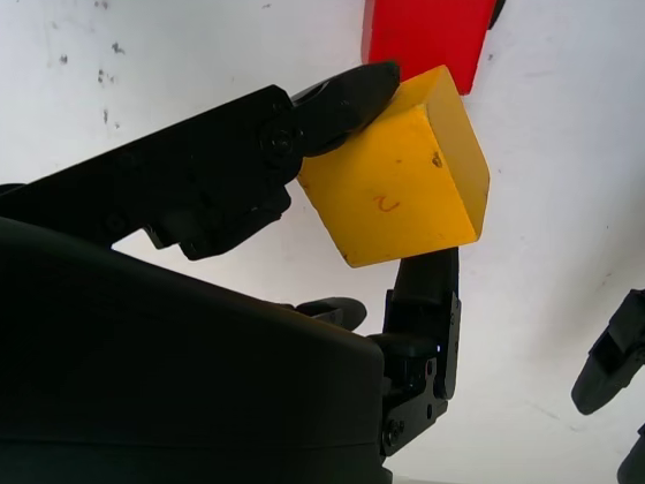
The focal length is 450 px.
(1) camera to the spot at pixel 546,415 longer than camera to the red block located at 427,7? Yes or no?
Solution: Yes.
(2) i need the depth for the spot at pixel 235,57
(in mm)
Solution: About 236 mm.
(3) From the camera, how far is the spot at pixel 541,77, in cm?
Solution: About 23.7 cm.
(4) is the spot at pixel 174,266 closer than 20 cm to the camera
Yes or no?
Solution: No.
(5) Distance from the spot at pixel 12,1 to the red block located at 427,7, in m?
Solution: About 0.199 m.
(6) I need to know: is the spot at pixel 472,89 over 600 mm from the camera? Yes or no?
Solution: No.
